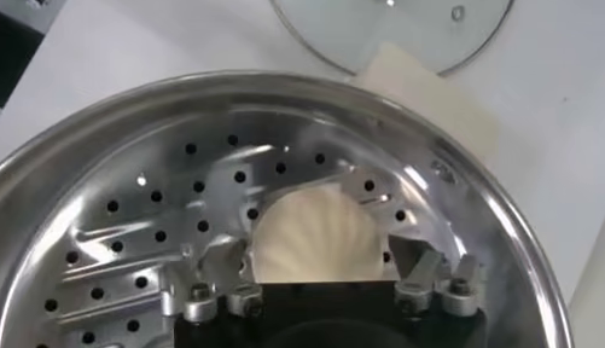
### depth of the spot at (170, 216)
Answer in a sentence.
Along the camera's viewing axis, the spot at (170, 216) is 24.0 cm out.

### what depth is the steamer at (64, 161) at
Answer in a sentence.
The camera sees the steamer at (64, 161) at a depth of 20.1 cm.

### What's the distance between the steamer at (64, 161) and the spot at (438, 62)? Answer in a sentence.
The direct distance between the steamer at (64, 161) and the spot at (438, 62) works out to 35.3 cm.

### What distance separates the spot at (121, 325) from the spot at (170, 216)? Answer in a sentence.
The distance from the spot at (121, 325) to the spot at (170, 216) is 6.6 cm.

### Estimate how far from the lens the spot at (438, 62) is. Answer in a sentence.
The z-distance from the camera to the spot at (438, 62) is 40.9 cm.

